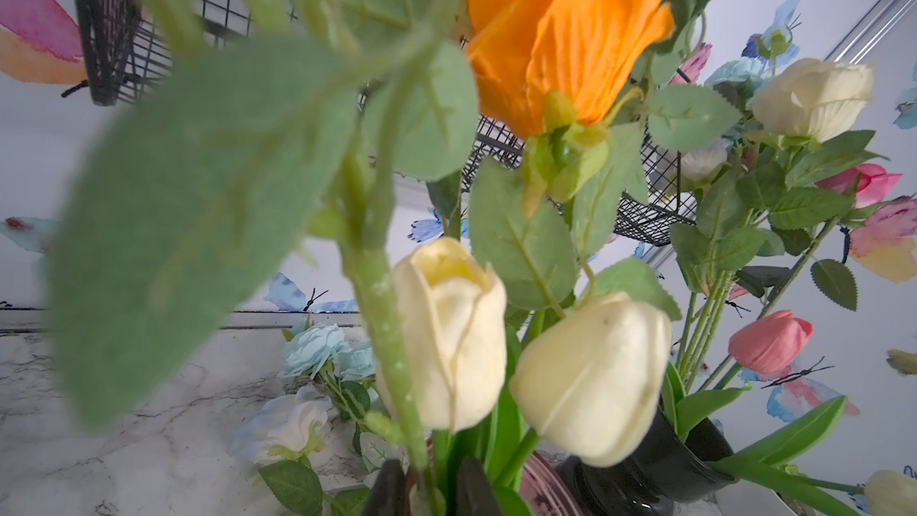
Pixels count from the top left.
(1) To bring the camera into contact with one of the green stem near (528, 444) or the pale blue bloom near (312, 347), which needs less travel?
Solution: The green stem
(2) In a top-bottom mirrored copy of this photo, which side shows the pale blue bloom near (312, 347), left or right?
Solution: Left
(3) If the orange fabric rose near (567, 10) and the pale blue bloom near (312, 347) are sorted by x with reverse=False, which ends up last, the pale blue bloom near (312, 347) or the orange fabric rose near (567, 10)?
Solution: The orange fabric rose
